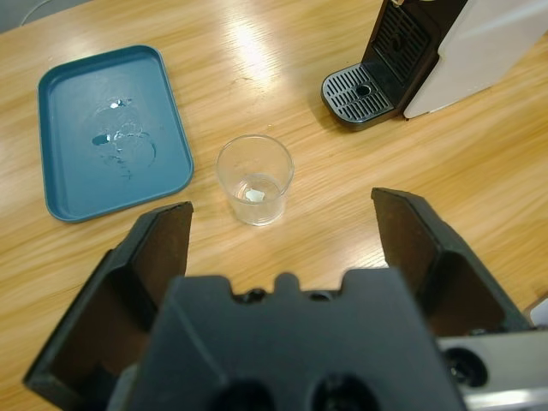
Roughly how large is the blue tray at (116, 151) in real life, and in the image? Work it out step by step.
Real size ≈ 17.1 cm
Opposite edges: (42, 151), (177, 111)
Apparent size = √((177 − 42)² + (151 − 111)²) = 141 px
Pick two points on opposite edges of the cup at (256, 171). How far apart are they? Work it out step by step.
Real size ≈ 9.6 cm
Opposite edges: (239, 137), (278, 217)
Apparent size = √((278 − 239)² + (217 − 137)²) = 89 px
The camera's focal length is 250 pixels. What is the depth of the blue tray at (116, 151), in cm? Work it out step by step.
Distance from the camera = focal length × real size / apparent size = 250 × 17.1 / 141 = 30.3 cm
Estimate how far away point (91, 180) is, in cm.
30.8
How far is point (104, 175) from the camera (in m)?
0.310
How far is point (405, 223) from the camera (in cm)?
9.4
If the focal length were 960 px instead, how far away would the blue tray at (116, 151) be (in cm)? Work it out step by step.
Distance from the camera = focal length × real size / apparent size = 960 × 17.1 / 141 = 116.4 cm
